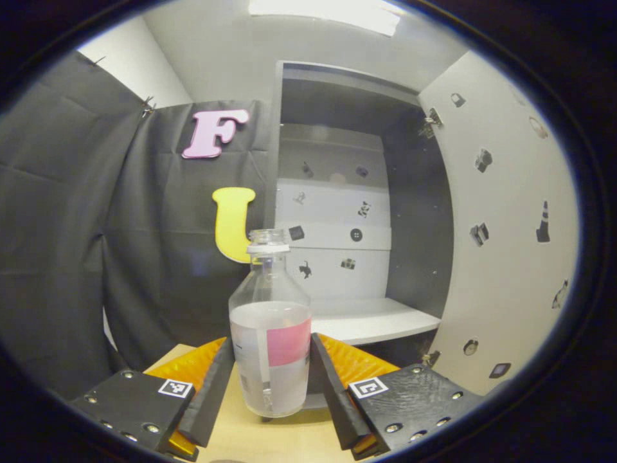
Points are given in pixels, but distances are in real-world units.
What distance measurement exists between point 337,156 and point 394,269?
17.92 inches

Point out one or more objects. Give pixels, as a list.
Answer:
- bright light panel (324, 14)

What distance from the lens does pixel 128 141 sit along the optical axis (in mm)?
676

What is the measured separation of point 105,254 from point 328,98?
1.103 metres

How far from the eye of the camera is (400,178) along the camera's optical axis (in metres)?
0.596

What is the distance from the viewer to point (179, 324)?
0.658 m

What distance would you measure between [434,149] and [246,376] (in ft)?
1.935

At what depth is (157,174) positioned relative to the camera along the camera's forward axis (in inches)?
28.12

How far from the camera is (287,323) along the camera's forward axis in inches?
4.28

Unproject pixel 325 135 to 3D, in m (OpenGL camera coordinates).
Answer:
(0.075, 0.389, -0.665)

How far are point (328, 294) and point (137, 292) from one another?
796mm

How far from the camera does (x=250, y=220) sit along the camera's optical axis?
2.490ft

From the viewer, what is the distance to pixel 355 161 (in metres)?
0.667

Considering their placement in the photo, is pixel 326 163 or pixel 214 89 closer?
pixel 326 163

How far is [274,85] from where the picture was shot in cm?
31.3

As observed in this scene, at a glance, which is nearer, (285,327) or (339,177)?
(285,327)

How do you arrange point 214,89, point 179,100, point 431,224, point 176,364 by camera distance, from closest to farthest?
point 176,364 < point 431,224 < point 179,100 < point 214,89

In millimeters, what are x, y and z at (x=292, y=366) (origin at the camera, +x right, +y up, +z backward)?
(-6, -101, -108)
